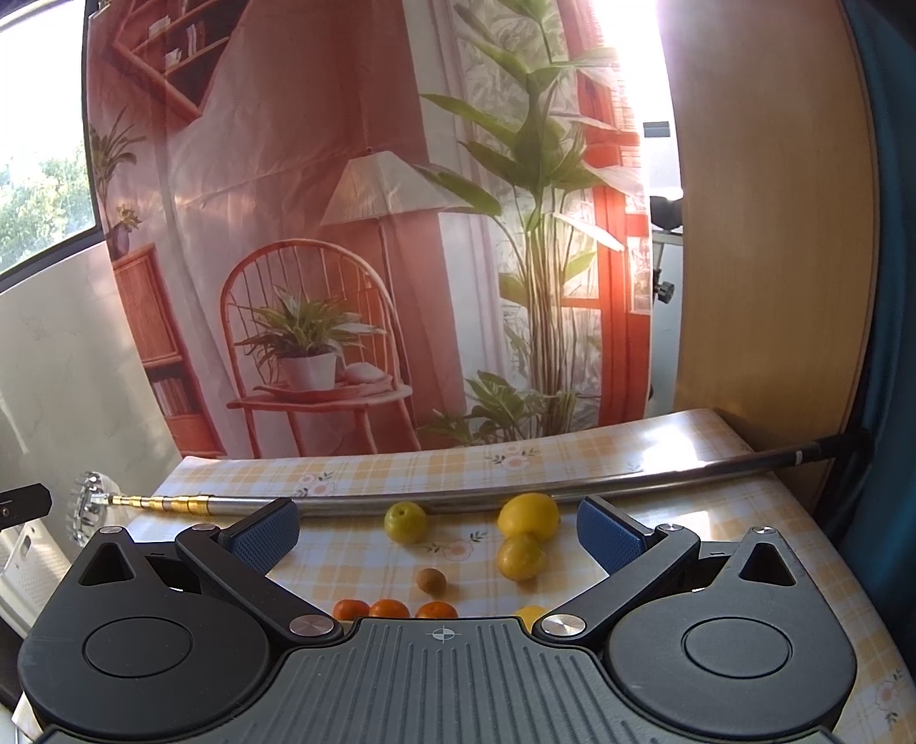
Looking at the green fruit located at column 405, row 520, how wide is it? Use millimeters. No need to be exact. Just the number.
46
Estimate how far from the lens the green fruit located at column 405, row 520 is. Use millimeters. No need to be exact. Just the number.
441
